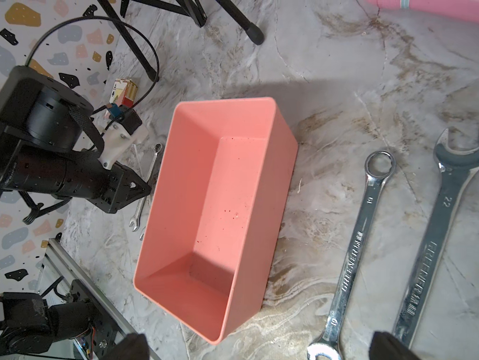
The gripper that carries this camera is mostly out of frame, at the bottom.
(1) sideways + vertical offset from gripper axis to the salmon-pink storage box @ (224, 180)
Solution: The gripper should go 5.7 centimeters to the left and 3.4 centimeters down.
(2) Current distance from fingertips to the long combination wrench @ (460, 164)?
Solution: 23.0 centimeters from the fingertips.
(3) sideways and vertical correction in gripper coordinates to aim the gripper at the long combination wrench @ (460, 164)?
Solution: In the tool frame, pointing the fingers straight at the long combination wrench @ (460, 164) calls for a shift of 17.7 centimeters to the right and 2.7 centimeters up.
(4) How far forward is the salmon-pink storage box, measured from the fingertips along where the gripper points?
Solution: The salmon-pink storage box: 27.2 centimeters.
